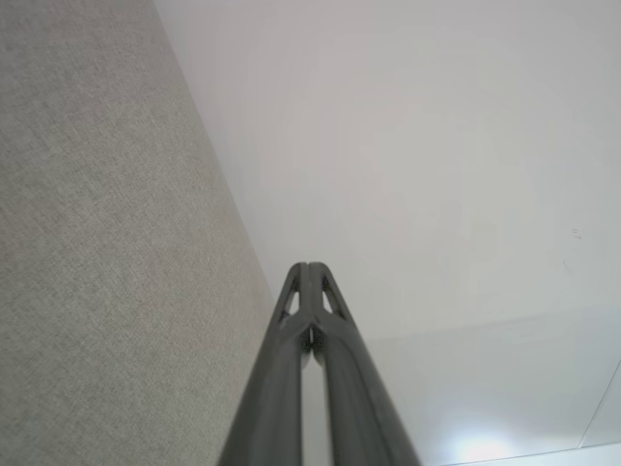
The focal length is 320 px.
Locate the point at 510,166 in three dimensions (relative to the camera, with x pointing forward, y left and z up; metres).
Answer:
(0.558, -0.356, 0.120)

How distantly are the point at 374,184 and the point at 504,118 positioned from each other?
240mm

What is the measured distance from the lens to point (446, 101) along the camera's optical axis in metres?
0.506

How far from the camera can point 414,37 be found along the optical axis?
45.9cm

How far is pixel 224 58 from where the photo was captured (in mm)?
498

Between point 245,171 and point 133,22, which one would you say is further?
point 245,171

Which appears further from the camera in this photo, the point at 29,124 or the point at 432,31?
the point at 432,31

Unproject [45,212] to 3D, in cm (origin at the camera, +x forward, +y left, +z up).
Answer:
(16.4, 13.9, 1.1)

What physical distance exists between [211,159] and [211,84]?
0.214 m

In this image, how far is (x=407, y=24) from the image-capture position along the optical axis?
1.477 ft

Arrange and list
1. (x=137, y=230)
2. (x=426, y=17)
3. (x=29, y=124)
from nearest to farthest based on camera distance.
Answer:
(x=29, y=124), (x=137, y=230), (x=426, y=17)

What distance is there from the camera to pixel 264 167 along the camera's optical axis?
60.3cm

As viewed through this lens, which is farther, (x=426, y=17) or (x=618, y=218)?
(x=618, y=218)

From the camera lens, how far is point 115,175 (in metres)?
0.216

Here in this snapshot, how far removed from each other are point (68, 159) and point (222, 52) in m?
0.396

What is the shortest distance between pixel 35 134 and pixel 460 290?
79.5 cm

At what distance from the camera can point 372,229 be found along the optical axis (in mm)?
670

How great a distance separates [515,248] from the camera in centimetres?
66.0

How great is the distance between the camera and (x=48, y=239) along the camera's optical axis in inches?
6.43

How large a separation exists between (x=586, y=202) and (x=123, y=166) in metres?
0.749

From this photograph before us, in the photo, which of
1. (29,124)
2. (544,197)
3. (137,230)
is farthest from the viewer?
(544,197)

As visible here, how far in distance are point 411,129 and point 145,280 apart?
1.566ft

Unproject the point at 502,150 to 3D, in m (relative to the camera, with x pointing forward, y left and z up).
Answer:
(0.541, -0.334, 0.143)
